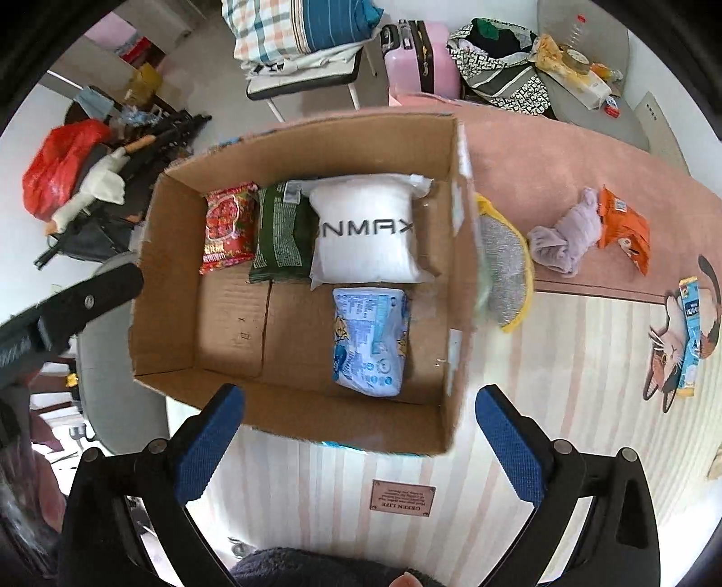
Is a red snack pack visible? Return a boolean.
True
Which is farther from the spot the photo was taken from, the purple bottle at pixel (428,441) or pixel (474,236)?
No purple bottle in view.
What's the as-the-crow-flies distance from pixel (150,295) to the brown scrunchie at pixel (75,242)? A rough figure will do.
Not visible.
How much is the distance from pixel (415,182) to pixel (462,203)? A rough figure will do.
7 cm.
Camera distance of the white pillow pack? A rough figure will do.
23 cm.
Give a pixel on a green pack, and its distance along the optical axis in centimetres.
(282,230), 27 cm
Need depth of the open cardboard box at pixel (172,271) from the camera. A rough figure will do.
29 cm.
